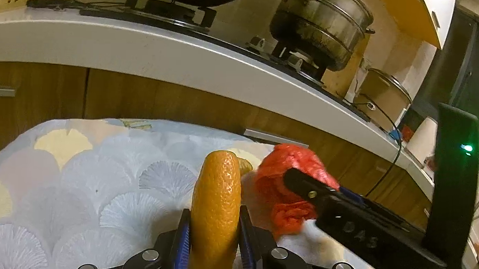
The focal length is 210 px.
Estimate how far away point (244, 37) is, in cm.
73.2
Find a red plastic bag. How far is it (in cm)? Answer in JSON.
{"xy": [272, 179], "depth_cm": 18.0}
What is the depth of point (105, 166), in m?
0.162
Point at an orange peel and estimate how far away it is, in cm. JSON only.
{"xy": [216, 220], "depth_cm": 10.0}
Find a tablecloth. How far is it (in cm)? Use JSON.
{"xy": [43, 209], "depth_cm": 11.1}
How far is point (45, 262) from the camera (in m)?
0.090
